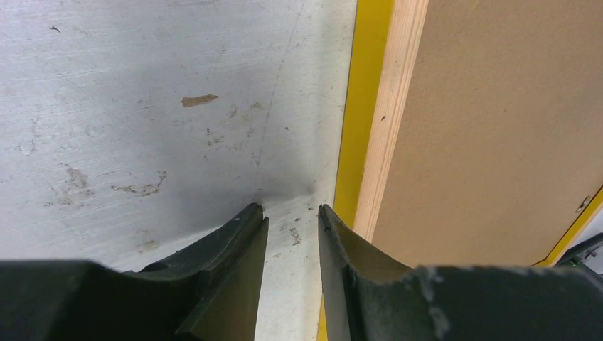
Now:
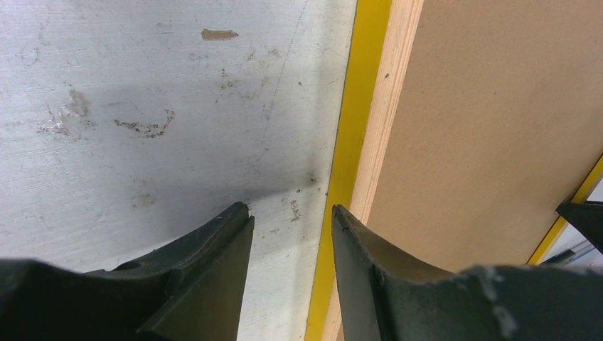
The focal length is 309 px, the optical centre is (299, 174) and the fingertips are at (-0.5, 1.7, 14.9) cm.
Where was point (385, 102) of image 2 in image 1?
[383, 141]
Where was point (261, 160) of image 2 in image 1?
[255, 199]
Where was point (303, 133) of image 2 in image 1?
[295, 170]
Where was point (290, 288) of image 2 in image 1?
[299, 298]
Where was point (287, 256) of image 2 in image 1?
[292, 274]
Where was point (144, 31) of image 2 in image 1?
[127, 110]
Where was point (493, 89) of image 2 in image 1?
[502, 108]
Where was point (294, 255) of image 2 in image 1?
[299, 272]
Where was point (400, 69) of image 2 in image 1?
[397, 111]
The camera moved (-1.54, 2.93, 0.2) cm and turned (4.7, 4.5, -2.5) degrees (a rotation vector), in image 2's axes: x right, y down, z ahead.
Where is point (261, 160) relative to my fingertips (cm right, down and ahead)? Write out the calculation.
In image 1: (255, 199)
Lens distortion: small
Without the rotation = (255, 199) rotated by (-4.7, -4.5, 2.5) degrees = (228, 223)
Parallax in y = 223 - 160 = 63 px
Pixels from centre = 223 - 174 = 49 px
Depth = (focal length * move down - pixels from centre * move ahead) / parallax = (309 * 2.93 - 49 * 0.2) / 63 = (905.37 - 9.8) / 63 = 895.57 / 63 = 14.2 cm
Right of the camera = (x - centre x) * depth / focal length = (261 - 299) * 14.2 / 309 = -1.7 cm
Down from the camera = (y - centre y) * depth / focal length = (160 - 174) * 14.2 / 309 = -0.6 cm
Offset = (right, down, depth) - fingertips = (-1.7, -0.6, 14.2) - (-0.5, 1.7, 14.9) = (-1.2, -2.3, -0.7) cm
Between the fingers? no
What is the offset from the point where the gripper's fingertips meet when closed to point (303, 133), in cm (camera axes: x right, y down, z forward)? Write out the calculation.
In image 1: (295, 170)
Lens distortion: small
Without the rotation = (295, 170) rotated by (-4.7, -4.5, 2.5) degrees = (270, 195)
Parallax in y = 195 - 133 = 62 px
Pixels from centre = 195 - 174 = 21 px
Depth = (focal length * move down - pixels from centre * move ahead) / parallax = (309 * 2.93 - 21 * 0.2) / 62 = (905.37 - 4.2) / 62 = 901.17 / 62 = 14.5 cm
Right of the camera = (x - centre x) * depth / focal length = (303 - 299) * 14.5 / 309 = 0.2 cm
Down from the camera = (y - centre y) * depth / focal length = (133 - 174) * 14.5 / 309 = -1.9 cm
Offset = (right, down, depth) - fingertips = (0.2, -1.9, 14.5) - (-0.5, 1.7, 14.9) = (0.7, -3.6, -0.4) cm
Between the fingers? no
